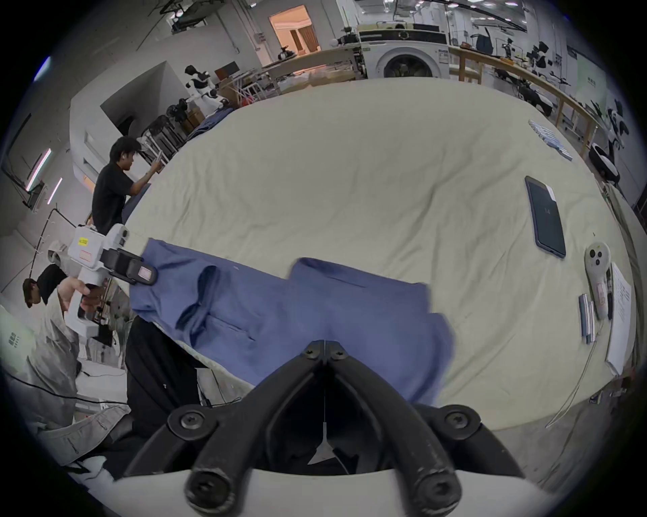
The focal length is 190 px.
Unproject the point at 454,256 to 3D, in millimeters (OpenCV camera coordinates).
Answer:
(166, -3, 207)

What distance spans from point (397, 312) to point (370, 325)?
0.103 ft

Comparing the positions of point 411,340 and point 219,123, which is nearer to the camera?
point 411,340

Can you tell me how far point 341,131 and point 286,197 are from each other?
0.234 metres

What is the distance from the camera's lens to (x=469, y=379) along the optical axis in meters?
0.142

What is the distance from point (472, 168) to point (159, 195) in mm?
1005

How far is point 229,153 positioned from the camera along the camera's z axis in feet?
1.684

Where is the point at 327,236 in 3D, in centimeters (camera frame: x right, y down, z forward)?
(0.6, -3.2, 27.4)

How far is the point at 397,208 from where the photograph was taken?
0.859ft

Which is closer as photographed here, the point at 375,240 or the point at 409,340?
the point at 409,340

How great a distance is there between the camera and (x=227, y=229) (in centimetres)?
34.3

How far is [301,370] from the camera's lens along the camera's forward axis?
0.076m

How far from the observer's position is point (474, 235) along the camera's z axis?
0.684 ft

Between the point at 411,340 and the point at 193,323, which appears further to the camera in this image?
the point at 193,323

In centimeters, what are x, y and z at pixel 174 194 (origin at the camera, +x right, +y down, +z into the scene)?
(-52.3, -22.5, 51.6)

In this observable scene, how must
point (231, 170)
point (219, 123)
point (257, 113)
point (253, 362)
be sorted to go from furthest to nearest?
point (219, 123)
point (257, 113)
point (231, 170)
point (253, 362)

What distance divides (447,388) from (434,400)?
0.73 inches

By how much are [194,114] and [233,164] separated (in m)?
4.942

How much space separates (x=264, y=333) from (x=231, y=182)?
15.18 inches

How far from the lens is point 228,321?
0.225 metres

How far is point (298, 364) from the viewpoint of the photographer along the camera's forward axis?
0.261 ft

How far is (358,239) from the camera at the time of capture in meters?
0.258

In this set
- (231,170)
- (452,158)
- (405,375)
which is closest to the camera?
(405,375)
